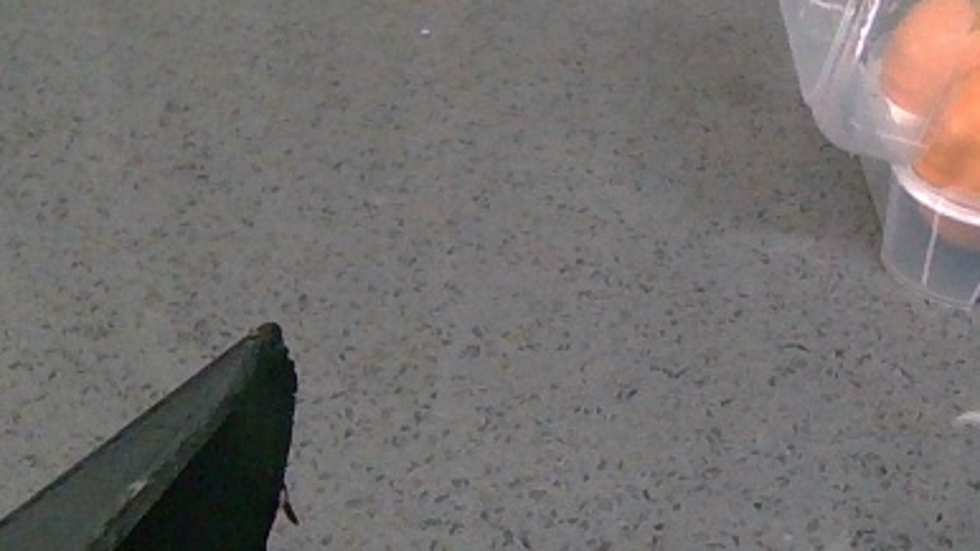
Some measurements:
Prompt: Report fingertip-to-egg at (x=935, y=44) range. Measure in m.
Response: 0.167

